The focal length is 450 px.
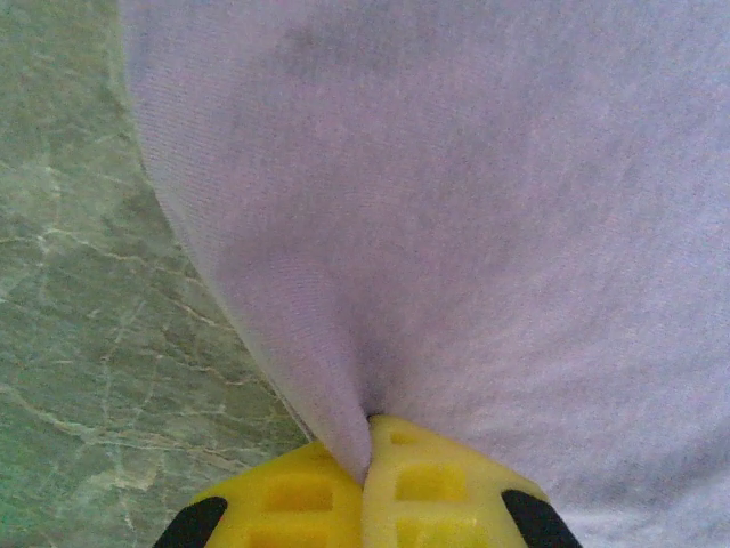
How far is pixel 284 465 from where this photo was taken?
7.3 cm

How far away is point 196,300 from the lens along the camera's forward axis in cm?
7.9

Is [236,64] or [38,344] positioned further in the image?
[38,344]

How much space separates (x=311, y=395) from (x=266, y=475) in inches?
0.57

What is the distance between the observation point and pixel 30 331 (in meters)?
0.083

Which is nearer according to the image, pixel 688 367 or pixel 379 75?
pixel 379 75

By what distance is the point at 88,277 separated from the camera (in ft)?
0.255

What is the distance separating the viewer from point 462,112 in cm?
6.8

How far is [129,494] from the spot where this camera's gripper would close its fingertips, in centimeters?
5.7

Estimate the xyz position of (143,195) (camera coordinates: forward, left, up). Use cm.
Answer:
(7.1, 3.5, 1.3)

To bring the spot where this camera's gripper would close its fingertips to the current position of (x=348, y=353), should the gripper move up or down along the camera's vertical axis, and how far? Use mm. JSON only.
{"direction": "up", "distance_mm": 21}

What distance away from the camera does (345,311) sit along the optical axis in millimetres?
78

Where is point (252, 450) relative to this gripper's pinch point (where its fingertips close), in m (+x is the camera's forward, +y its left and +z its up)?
(0.002, 0.024, -0.003)

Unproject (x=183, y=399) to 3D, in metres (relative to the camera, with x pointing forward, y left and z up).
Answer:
(0.089, 0.035, -0.025)

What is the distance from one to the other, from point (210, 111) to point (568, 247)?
0.062 m

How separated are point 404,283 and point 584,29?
46 mm

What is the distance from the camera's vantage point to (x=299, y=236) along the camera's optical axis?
0.238ft

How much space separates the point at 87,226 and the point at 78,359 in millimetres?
28

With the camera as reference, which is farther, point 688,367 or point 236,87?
point 688,367

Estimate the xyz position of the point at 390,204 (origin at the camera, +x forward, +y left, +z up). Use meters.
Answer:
(0.073, -0.005, 0.011)

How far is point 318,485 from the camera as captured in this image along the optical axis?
7.1 centimetres

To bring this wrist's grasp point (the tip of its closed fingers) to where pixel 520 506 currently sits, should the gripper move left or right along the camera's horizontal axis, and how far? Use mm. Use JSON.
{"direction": "right", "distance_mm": 20}

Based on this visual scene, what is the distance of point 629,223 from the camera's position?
0.247 feet

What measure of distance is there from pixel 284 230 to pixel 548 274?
0.046 meters
